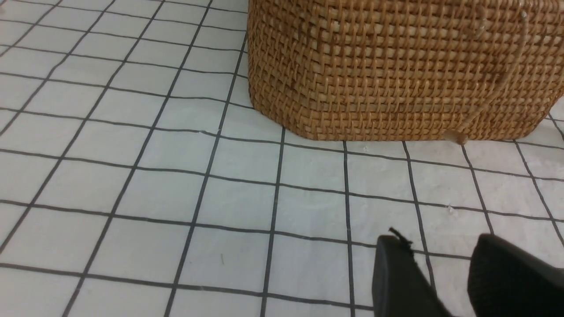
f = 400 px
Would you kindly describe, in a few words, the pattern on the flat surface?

A grid of dark lines

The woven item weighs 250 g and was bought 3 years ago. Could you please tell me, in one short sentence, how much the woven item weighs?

The woven item weighs 250 g.

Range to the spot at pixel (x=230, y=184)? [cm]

26.5 cm

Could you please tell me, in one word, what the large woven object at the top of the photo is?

Basket

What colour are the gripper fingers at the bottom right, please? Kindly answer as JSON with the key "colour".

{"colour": "black"}

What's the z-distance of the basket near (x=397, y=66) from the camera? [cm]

26.1 cm

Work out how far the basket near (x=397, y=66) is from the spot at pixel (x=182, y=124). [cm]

15.9 cm

